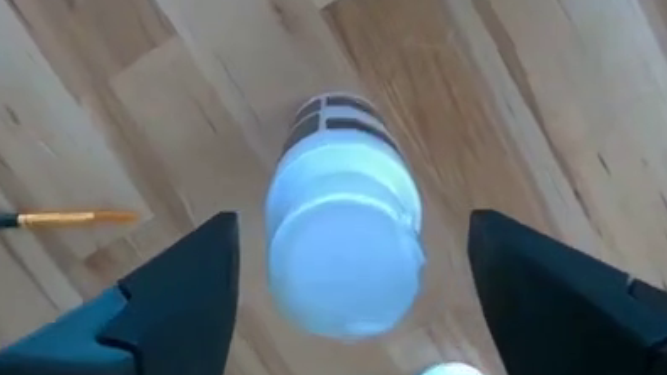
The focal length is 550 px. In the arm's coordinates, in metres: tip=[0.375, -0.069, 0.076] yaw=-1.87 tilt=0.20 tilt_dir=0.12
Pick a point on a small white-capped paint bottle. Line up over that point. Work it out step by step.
Small white-capped paint bottle: pixel (343, 230)
Where the gripper would land: (366, 229)
Gap right in the picture ≈ -0.003 m
Gap up in the picture ≈ 0.004 m
Picture right, in the arm's axes = (cos(yaw), sin(yaw)) = (cos(-1.87), sin(-1.87)) = (-0.295, -0.956)
Picture up, in the arm's axes = (-sin(yaw), cos(yaw)) = (0.956, -0.295)
Move = gap right × picture right + gap up × picture up = -0.003 × (-0.295, -0.956) + 0.004 × (0.956, -0.295) = (0.005, 0.002) m
Goal = tip + move = (0.375, -0.069) + (0.005, 0.002) = (0.380, -0.067) m
Length of the move = √(0.005² + 0.002²) = 0.005 m
Lined up already (within 0.02 m)? 0.005 < 0.02, so yes
